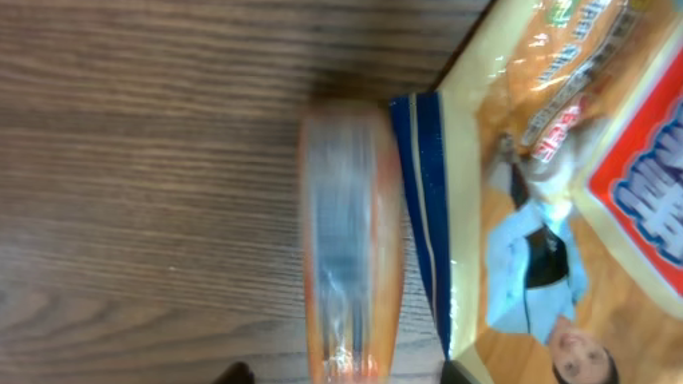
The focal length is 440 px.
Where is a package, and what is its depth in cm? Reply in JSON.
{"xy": [351, 192], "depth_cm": 11.0}
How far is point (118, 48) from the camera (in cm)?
15.5
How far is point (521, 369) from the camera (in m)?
0.128
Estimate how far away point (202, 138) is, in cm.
16.5
